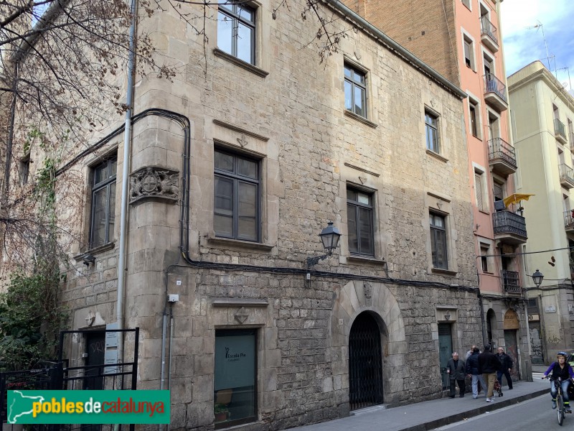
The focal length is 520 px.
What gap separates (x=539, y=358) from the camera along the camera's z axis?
28078mm

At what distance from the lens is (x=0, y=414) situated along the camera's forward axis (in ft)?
19.7

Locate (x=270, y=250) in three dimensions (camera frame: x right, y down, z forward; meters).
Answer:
(-0.33, 0.70, 10.44)

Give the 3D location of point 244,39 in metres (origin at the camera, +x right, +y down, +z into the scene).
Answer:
(-0.91, -3.74, 11.03)

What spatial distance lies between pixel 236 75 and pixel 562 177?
26676mm

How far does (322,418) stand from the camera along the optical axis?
10922mm

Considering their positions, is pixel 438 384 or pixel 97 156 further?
pixel 438 384

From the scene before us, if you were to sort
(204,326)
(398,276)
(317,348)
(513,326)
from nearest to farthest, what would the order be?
(204,326) < (317,348) < (398,276) < (513,326)

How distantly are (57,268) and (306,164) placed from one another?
19.7ft

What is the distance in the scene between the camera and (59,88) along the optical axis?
12.3 meters

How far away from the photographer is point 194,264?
900 cm

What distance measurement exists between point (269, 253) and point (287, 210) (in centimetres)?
113

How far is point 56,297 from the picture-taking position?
1141 cm

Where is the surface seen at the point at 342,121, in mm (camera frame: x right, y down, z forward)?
(1403, -2380, 13055)

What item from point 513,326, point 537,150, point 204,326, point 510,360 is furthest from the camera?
point 537,150

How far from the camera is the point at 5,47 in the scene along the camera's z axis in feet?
40.9

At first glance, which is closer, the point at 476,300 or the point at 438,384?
the point at 438,384

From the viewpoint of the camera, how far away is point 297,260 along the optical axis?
1101 centimetres

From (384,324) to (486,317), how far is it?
7.08m

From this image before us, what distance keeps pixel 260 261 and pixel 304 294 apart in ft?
4.77

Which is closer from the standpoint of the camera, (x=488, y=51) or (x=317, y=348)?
(x=317, y=348)

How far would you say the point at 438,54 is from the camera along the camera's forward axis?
20.7 metres

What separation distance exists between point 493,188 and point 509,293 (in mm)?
4445
